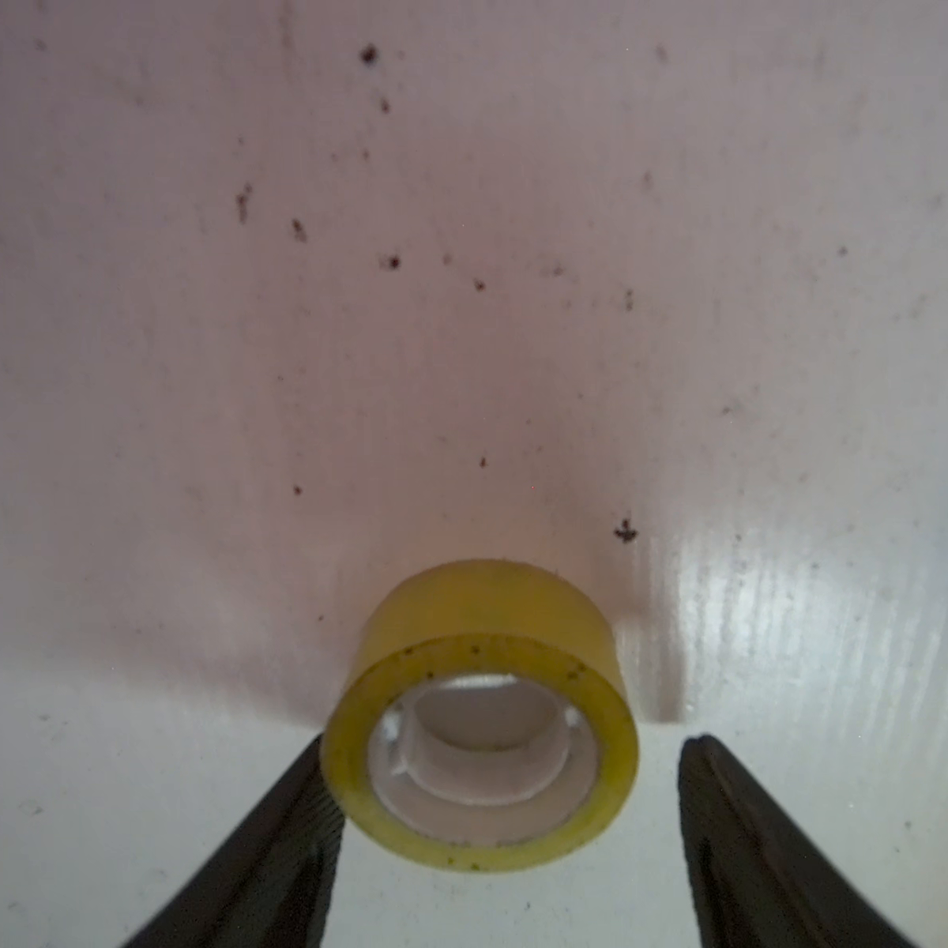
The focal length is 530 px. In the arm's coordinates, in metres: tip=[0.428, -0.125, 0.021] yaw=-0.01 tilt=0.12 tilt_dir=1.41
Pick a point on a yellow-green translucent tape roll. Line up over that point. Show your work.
Yellow-green translucent tape roll: pixel (479, 752)
Where the gripper would land: (509, 768)
Gap right in the image: about -0.006 m
Gap up in the image: about -0.002 m
Image right, in the arm's axes = (cos(yaw), sin(yaw)) = (cos(-0.01), sin(-0.01)) = (1.000, -0.010)
Image up, in the arm's axes = (-sin(yaw), cos(yaw)) = (0.010, 1.000)
Move = gap right * image right + gap up * image up = -0.006 * (1.000, -0.010) + (-0.002) * (0.010, 1.000) = (-0.006, -0.002) m
Target = tip + move = (0.428, -0.125) + (-0.006, -0.002) = (0.422, -0.127) m
Distance to move = sqrt((-0.006)^2 + (-0.002)^2) = 0.006 m
Lined up to begin with (within 0.02 m)? 0.006 < 0.02, so yes
